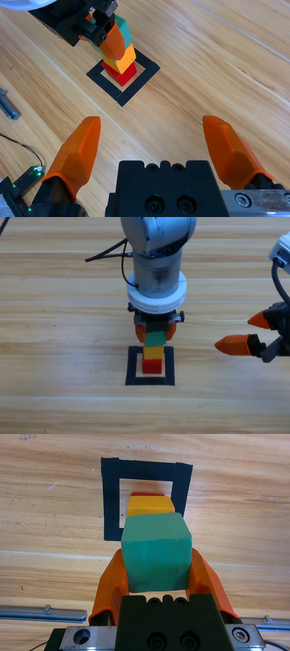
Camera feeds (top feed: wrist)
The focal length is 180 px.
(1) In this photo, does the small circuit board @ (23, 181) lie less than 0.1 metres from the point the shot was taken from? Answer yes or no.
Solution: No.
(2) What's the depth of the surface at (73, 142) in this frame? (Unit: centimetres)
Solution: 10.3 centimetres from the camera.
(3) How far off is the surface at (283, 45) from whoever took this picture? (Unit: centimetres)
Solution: The camera is 31.5 centimetres from the surface at (283, 45).
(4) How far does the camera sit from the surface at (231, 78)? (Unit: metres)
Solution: 0.311 metres.
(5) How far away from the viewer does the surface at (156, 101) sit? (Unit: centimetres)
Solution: Somewhere near 31.7 centimetres.
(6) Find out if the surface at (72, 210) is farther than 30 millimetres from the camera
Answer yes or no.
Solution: Yes.
